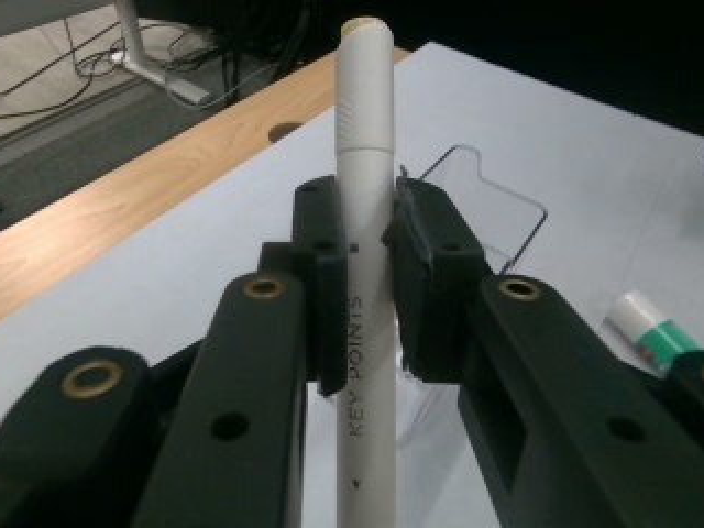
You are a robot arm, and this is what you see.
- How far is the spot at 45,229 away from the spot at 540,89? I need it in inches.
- ~20.3 inches
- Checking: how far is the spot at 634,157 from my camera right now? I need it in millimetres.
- ~466 millimetres
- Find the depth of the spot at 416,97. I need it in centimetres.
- ~50.4 centimetres
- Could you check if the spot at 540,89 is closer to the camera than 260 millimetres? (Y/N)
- N
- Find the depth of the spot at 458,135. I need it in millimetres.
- ~463 millimetres
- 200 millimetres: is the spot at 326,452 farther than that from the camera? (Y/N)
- Y
